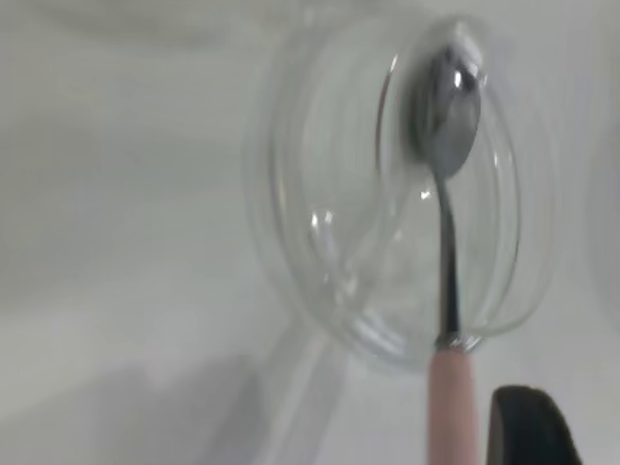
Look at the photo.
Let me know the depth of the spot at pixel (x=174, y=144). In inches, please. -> I'd say 6.9 in.
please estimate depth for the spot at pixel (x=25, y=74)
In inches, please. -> 6.1 in.
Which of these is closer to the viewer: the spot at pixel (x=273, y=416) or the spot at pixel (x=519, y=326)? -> The spot at pixel (x=273, y=416), it seems.
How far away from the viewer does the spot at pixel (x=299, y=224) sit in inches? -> It's 7.8 in away.
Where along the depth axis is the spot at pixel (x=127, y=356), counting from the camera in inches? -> About 6.5 in from the camera.
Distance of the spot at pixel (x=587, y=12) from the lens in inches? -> It's roughly 12.2 in from the lens.
